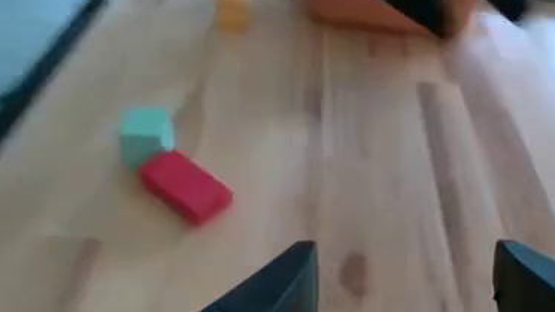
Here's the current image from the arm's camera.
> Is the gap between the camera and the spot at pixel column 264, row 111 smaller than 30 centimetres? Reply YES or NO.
NO
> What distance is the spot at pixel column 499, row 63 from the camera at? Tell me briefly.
48.4 centimetres, roughly.
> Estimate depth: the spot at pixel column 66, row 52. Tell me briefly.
I'd say 47.8 centimetres.
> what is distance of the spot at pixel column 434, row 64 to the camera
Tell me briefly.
47.8 centimetres.
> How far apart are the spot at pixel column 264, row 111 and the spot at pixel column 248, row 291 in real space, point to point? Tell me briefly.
Best guess: 34.3 centimetres.
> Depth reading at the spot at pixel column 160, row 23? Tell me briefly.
The depth is 52.3 centimetres.
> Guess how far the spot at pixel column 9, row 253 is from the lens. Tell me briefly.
It's 31.6 centimetres away.
